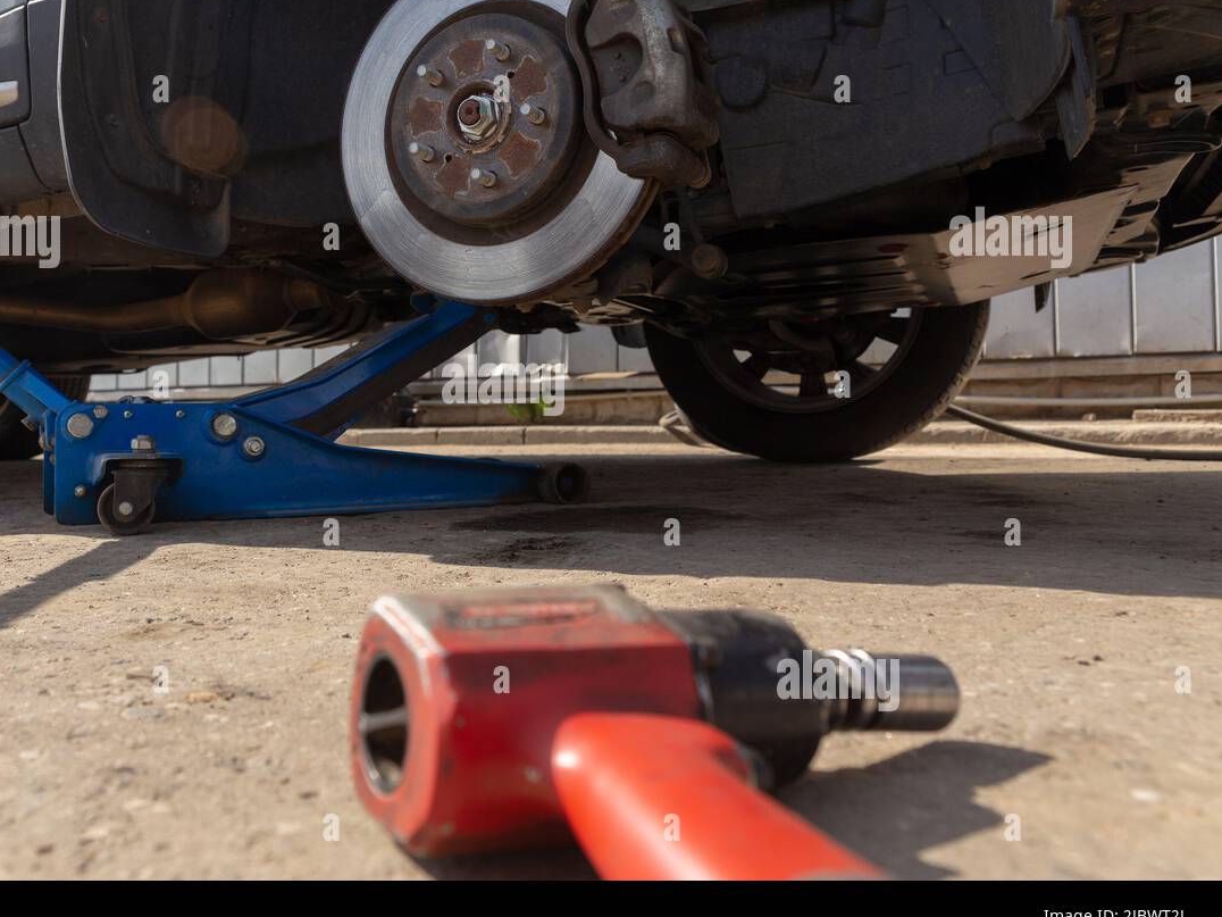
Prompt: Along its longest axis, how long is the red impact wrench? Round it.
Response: Best guess, 26cm.

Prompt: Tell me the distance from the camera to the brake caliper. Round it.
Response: About 103cm from the camera.

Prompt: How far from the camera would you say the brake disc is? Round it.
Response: Somewhere near 113cm.

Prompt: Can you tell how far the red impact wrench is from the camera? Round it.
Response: Around 57cm.

